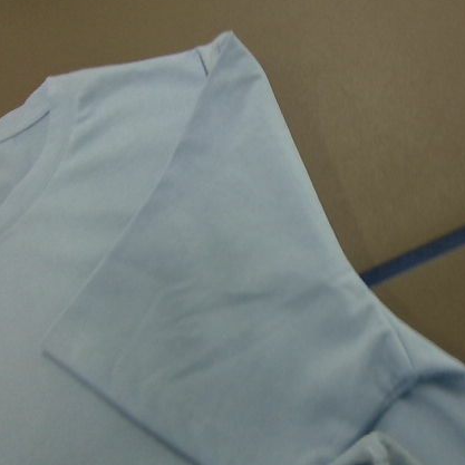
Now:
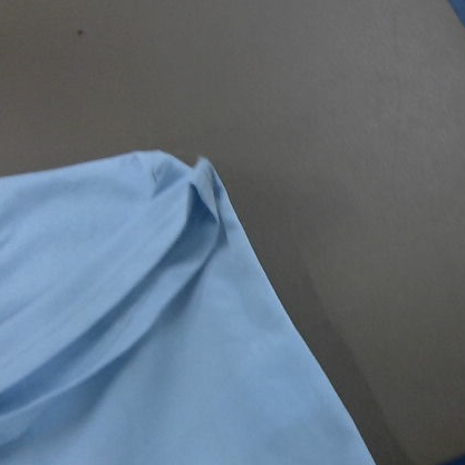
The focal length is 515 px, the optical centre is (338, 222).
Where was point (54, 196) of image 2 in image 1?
[130, 83]
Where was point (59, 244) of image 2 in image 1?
[135, 117]
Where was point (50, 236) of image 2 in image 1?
[127, 111]
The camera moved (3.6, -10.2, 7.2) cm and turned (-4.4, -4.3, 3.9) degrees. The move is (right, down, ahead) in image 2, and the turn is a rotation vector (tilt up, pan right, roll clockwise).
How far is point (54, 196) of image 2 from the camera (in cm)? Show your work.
Same point in image 1: (130, 83)
Lens distortion: small
Without the rotation = (130, 83) rotated by (4.4, 4.3, -3.9) degrees = (159, 57)
Disparity in y = 57 - 196 = -139 px
Pixels from centre = 57 - 222 = -165 px
Depth = (focal length * move down - pixels from centre * move ahead) / disparity = (515 * (-10.2) - (-165) * 7.2) / (-139) = (-5253 - (-1188)) / (-139) = -4065 / (-139) = 29.2 cm
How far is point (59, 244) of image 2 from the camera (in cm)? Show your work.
Same point in image 1: (135, 117)
Lens distortion: small
Without the rotation = (135, 117) rotated by (4.4, 4.3, -3.9) degrees = (167, 91)
Disparity in y = 91 - 244 = -153 px
Pixels from centre = 91 - 222 = -131 px
Depth = (focal length * move down - pixels from centre * move ahead) / disparity = (515 * (-10.2) - (-131) * 7.2) / (-153) = (-5253 - (-943.2)) / (-153) = -4309.8 / (-153) = 28.2 cm
